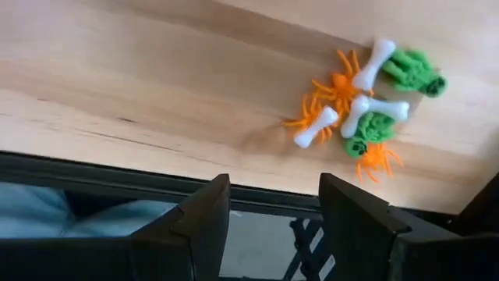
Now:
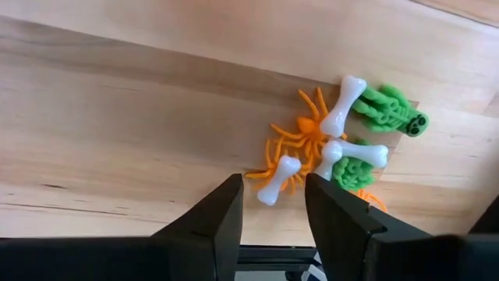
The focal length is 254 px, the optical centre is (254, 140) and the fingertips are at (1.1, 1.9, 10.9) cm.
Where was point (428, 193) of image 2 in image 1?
[441, 157]
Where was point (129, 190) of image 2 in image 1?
[187, 129]
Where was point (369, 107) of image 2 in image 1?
[396, 67]
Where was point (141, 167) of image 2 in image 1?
[198, 109]
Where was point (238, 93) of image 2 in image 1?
[284, 48]
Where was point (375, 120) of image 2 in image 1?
[400, 80]
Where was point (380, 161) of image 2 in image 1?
[402, 115]
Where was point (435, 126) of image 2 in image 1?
[453, 92]
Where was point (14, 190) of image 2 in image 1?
[97, 121]
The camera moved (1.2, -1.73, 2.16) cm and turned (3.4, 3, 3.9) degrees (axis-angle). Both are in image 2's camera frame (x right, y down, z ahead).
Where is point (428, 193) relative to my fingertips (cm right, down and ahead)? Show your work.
Same point in image 1: (441, 157)
Lens distortion: small
Without the rotation = (441, 157) rotated by (-3.4, -3, -3.9) degrees = (423, 159)
Parallax in y = 159 - 193 = -34 px
Pixels from centre = 159 - 140 = 19 px
Depth = (focal length * move down - pixels from centre * move ahead) / parallax = (254 * (-1.73) - 19 * 2.16) / (-34) = (-439.42 - 41.04) / (-34) = -480.46 / (-34) = 14.1 cm
Right of the camera = (x - centre x) * depth / focal length = (428 - 254) * 14.1 / 254 = 9.7 cm
Down from the camera = (y - centre y) * depth / focal length = (193 - 140) * 14.1 / 254 = 2.9 cm
From the fingertips = (right, down, depth) - fingertips = (9.7, 2.9, 14.1) - (1.1, 1.9, 10.9) = (8.6, 1.0, 3.2) cm
Between the fingers? no
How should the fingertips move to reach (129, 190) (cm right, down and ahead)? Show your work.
Same point in image 1: (187, 129)
Lens distortion: small
Without the rotation = (187, 129) rotated by (-3.4, -3, -3.9) degrees = (173, 149)
Parallax in x = 173 - 129 = 44 px
Pixels from centre = 173 - 254 = -81 px
Depth = (focal length * move right - pixels from centre * move ahead) / parallax = (254 * 1.2 - (-81) * 2.16) / 44 = (304.8 - (-174.96)) / 44 = 479.76 / 44 = 10.9 cm
Right of the camera = (x - centre x) * depth / focal length = (129 - 254) * 10.9 / 254 = -5.4 cm
Down from the camera = (y - centre y) * depth / focal length = (190 - 140) * 10.9 / 254 = 2.1 cm
From the fingertips = (right, down, depth) - fingertips = (-5.4, 2.1, 10.9) - (1.1, 1.9, 10.9) = (-6.5, 0.2, 0.0) cm
Between the fingers? no
